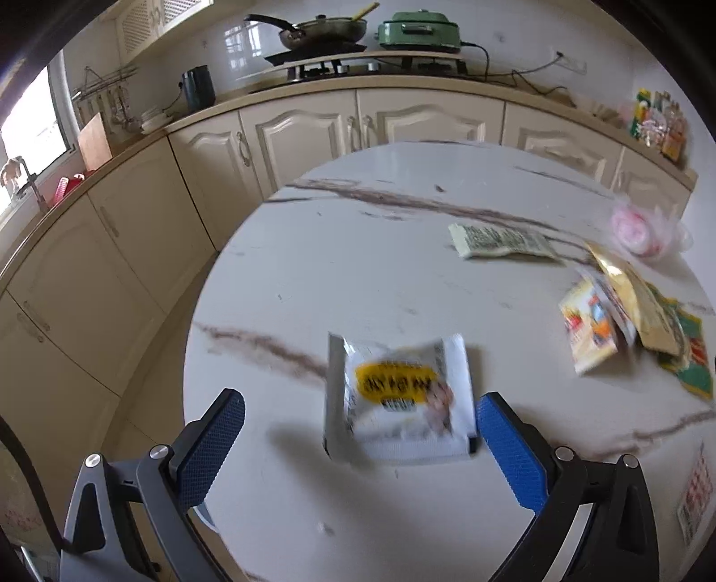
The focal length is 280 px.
pixel <471, 243> depth from viewpoint: 181 mm
distance from pixel <373, 539> to pixel <454, 291>: 138 mm
nearest to cam (pixel <373, 539>|pixel <454, 291>): pixel <373, 539>
viewer distance to pixel <522, 146>: 571 mm
camera-to-pixel <359, 447> distance: 110 mm
